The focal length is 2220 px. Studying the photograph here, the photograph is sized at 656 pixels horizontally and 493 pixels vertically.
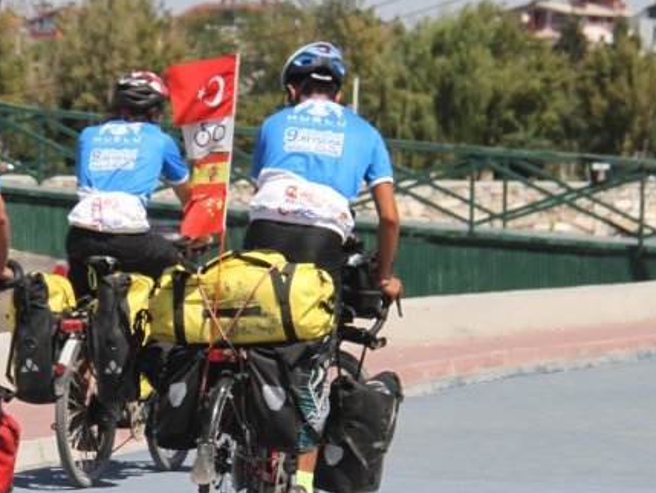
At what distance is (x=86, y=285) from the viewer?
10647 mm

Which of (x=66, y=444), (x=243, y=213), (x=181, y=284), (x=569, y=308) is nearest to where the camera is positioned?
(x=181, y=284)

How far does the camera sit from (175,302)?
26.5ft

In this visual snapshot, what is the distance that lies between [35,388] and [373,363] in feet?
22.6

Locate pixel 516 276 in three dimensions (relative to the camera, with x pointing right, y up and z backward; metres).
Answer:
(2.69, -0.43, -31.92)

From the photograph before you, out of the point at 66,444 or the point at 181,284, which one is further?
the point at 66,444

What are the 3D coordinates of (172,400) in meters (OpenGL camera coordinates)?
(-0.56, -0.56, -8.02)

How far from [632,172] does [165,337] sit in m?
22.8

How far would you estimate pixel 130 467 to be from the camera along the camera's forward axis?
11261 mm

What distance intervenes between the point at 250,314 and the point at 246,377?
230 mm

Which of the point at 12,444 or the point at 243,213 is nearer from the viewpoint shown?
the point at 12,444

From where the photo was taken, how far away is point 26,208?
108 ft

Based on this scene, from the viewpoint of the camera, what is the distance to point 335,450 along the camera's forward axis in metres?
8.45

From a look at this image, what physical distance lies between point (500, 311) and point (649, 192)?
1738 inches

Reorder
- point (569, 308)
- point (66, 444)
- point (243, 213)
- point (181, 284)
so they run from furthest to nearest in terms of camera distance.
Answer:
point (243, 213), point (569, 308), point (66, 444), point (181, 284)

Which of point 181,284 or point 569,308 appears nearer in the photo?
point 181,284

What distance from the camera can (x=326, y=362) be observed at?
8354mm

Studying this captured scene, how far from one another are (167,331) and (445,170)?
23614 millimetres

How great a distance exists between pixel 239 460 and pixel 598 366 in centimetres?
1071

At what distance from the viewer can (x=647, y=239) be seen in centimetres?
3187

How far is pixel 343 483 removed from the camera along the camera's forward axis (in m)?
8.46

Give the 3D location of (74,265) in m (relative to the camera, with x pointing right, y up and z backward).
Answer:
(-1.23, -0.09, -10.68)

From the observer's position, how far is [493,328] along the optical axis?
19992 millimetres
